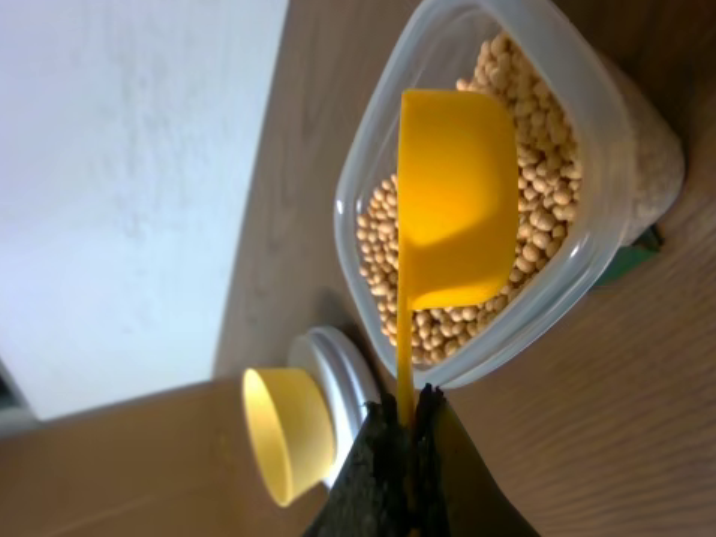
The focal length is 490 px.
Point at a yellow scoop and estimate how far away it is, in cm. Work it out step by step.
Location: (456, 127)
Edges: (399, 257), (513, 258)
Size in the image = sqrt((513 - 399)^2 + (258 - 257)^2) = 114 px
Actual size ≈ 2.8 cm
Distance = focal length * actual size / size in the image = 490 * 2.8 / 114 = 12.0 cm
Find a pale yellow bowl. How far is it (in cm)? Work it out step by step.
Location: (286, 410)
Edges: (273, 369), (307, 490)
Size in the image = sqrt((307 - 273)^2 + (490 - 369)^2) = 126 px
Actual size ≈ 10.0 cm
Distance = focal length * actual size / size in the image = 490 * 10.0 / 126 = 38.9 cm
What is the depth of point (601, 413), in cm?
22.1
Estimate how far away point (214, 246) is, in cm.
73.3
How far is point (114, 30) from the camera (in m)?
0.422
